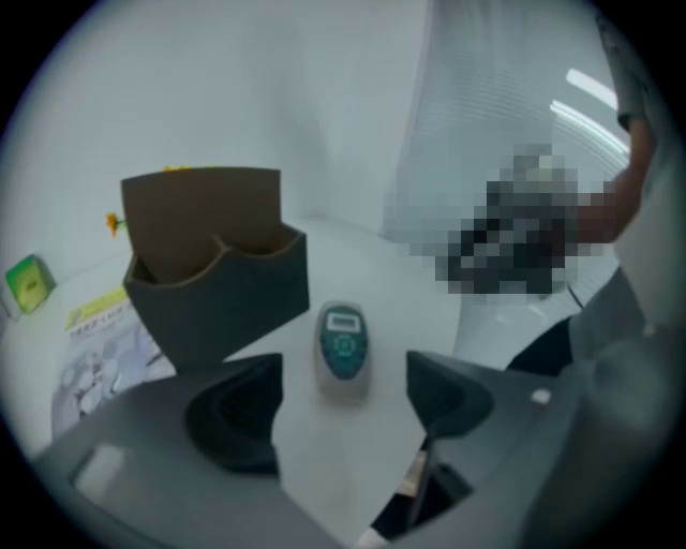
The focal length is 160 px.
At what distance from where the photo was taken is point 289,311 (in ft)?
0.60

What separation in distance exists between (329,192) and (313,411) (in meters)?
0.73

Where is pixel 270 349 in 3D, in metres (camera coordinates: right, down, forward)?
(-0.079, 0.079, 0.154)

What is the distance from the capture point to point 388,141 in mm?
456

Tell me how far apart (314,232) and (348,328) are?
384 millimetres

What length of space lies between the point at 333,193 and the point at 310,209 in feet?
0.41

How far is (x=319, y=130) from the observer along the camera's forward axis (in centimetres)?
46.9

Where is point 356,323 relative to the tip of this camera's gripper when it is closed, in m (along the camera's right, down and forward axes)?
(0.004, 0.002, 0.071)

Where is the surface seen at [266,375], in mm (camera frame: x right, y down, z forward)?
(-39, 50, 68)

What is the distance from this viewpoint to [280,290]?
0.531ft

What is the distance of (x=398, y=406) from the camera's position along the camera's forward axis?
0.13 m

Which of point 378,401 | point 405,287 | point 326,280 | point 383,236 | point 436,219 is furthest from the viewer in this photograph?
point 383,236

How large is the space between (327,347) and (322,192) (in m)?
0.64

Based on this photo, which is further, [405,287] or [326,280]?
[405,287]

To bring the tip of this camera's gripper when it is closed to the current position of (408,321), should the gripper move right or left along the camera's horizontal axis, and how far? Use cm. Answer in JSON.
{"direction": "right", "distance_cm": 9.0}

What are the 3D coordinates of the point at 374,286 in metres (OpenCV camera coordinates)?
(0.054, 0.022, 0.297)

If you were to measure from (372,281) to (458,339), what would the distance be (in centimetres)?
50.9

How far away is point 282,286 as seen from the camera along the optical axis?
0.535 feet

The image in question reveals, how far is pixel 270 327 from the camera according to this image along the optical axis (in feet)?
0.55

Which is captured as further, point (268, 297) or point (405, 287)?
point (405, 287)

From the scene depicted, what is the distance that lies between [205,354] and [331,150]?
72.5 cm

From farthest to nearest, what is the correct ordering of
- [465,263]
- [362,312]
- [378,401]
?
[362,312]
[378,401]
[465,263]

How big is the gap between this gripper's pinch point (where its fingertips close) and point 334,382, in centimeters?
6.1

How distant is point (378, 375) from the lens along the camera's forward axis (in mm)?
154

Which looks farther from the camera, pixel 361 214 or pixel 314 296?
pixel 361 214

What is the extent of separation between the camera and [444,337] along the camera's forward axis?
0.22 metres

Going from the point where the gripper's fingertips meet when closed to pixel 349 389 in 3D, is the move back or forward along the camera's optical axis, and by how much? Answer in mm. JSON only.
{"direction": "forward", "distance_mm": 26}
